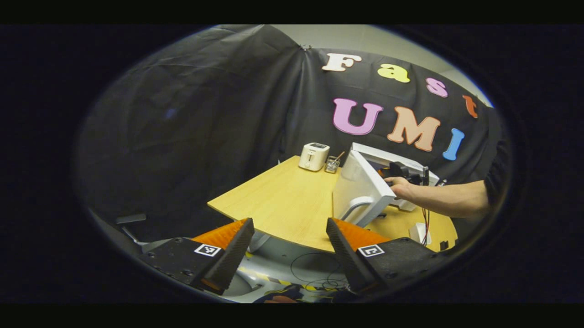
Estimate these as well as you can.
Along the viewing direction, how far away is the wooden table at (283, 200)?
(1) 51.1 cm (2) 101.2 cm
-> (1) 51.1 cm
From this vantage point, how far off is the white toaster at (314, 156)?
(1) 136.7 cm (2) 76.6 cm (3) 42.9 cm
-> (2) 76.6 cm
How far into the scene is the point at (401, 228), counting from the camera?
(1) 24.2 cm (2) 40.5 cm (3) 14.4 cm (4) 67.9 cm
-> (2) 40.5 cm
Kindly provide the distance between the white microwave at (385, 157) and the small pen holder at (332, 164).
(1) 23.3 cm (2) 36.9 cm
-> (2) 36.9 cm
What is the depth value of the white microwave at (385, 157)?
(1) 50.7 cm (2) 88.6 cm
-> (1) 50.7 cm
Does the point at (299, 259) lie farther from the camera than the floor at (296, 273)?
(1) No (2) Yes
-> (2) Yes
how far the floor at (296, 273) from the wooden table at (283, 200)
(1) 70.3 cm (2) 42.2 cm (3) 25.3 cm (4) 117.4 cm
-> (1) 70.3 cm
